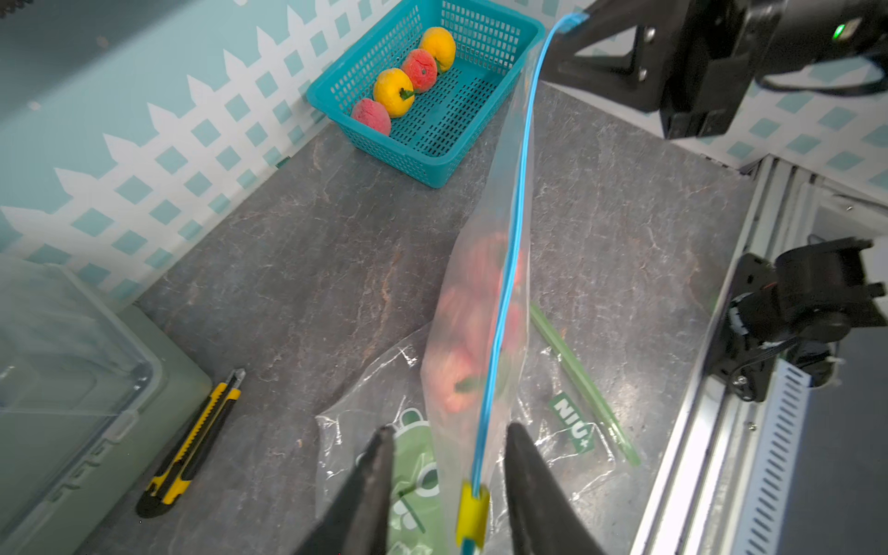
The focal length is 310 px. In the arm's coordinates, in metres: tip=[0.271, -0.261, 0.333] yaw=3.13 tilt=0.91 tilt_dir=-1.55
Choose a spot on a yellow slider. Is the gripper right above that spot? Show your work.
Yellow slider: at (472, 512)
Going straight down, the gripper lands at: (457, 431)
Error right in the image ≈ 0.007 m
Error up in the image ≈ -0.016 m
Image right, in the arm's axes = (cos(yaw), sin(yaw)) = (cos(3.13), sin(3.13)) = (-1.000, 0.012)
Image up, in the arm's axes = (-sin(yaw), cos(yaw)) = (-0.012, -1.000)
Move = error right · image right + error up · image up = 0.007 · (-1.000, 0.012) + (-0.016) · (-0.012, -1.000) = (-0.007, 0.016) m
Target = tip + move = (0.271, -0.261) + (-0.007, 0.016) = (0.264, -0.245) m
Distance to move = √((-0.007)² + 0.016²) = 0.017 m
Lined up (within 0.02 m)? 0.017 < 0.02, so yes
